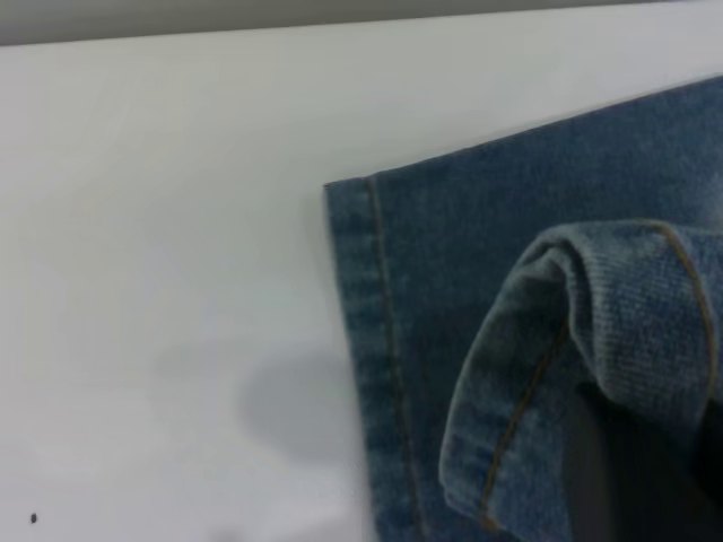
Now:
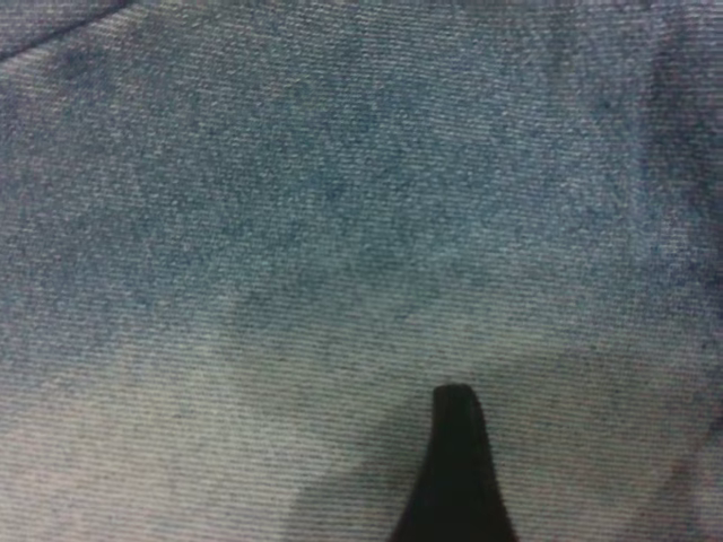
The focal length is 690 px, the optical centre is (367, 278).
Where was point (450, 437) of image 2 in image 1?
on the gripper
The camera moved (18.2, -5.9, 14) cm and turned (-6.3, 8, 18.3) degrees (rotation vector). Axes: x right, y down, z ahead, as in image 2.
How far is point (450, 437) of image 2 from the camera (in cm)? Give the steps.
In image 1: it moves with the camera, so can't triangulate
Estimated depth ≈ 10.5 cm
